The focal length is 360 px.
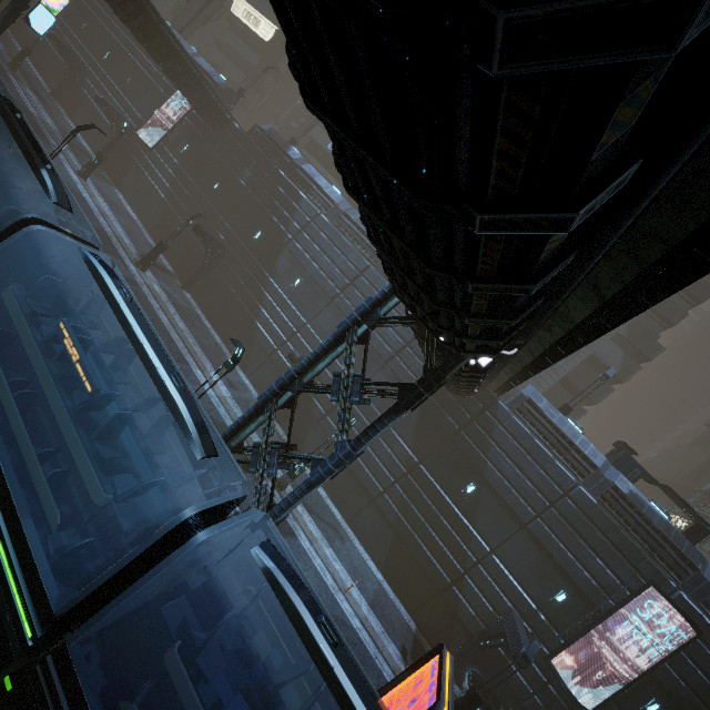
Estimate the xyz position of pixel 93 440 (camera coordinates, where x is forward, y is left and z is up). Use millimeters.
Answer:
(6898, 5077, -1671)

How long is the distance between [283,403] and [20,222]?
25.6 ft

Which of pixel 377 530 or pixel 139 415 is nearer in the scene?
pixel 139 415

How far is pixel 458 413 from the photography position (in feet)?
69.8

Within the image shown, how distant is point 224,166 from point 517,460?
1226 inches

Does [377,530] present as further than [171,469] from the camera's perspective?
Yes

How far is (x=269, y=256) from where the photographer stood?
27.2 m

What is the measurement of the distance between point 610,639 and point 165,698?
68.9 ft

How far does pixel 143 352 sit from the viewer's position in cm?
768

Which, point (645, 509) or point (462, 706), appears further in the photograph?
point (645, 509)

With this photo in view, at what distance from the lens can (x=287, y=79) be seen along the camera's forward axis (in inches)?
1996

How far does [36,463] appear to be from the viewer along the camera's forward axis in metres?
6.80

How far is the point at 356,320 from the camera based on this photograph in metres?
9.58

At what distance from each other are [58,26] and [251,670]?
63.8 metres

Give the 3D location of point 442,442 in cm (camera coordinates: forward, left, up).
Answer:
(2142, -526, -526)

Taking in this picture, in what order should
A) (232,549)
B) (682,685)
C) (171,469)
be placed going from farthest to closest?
(682,685), (232,549), (171,469)

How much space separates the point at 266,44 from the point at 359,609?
202ft

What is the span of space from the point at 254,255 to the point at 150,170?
14464mm

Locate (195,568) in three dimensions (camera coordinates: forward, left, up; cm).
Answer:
(778, 349, -468)

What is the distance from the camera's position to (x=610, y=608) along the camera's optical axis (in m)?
17.4

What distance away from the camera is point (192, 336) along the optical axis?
23188 millimetres

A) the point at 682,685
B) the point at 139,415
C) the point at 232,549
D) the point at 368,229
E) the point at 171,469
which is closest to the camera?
the point at 368,229

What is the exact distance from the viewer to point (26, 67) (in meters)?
37.3
